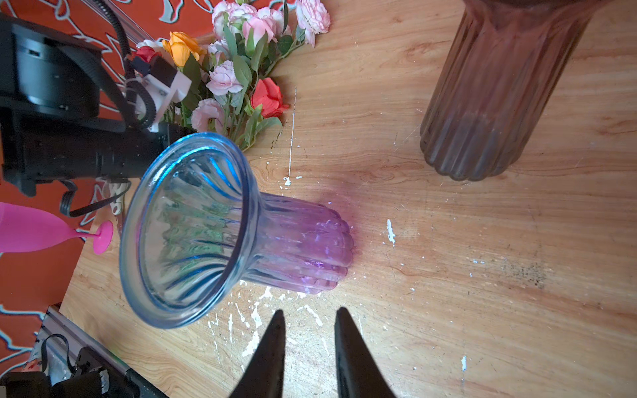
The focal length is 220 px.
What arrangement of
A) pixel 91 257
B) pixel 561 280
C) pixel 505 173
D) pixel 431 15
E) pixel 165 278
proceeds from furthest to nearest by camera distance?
pixel 91 257, pixel 431 15, pixel 505 173, pixel 561 280, pixel 165 278

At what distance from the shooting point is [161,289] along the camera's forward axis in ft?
0.43

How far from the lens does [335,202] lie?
1.075ft

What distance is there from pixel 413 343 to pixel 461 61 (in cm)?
25.9

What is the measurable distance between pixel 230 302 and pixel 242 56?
40.6 centimetres

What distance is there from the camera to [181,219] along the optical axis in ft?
0.52

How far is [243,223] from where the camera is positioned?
10.9cm

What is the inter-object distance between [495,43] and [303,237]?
6.90 inches

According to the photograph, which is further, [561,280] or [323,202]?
[323,202]

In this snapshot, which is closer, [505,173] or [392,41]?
[505,173]

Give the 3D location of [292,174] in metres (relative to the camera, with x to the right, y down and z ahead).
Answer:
(-0.032, -0.030, 0.373)

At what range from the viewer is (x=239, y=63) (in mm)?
369

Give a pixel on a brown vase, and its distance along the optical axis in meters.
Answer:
(500, 86), 0.152 meters

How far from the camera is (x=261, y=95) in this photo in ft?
1.26

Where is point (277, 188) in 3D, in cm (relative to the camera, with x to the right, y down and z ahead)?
(-5.9, -0.8, 37.9)

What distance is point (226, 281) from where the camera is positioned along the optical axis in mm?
106

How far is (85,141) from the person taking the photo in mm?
232

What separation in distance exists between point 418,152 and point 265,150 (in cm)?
25.6
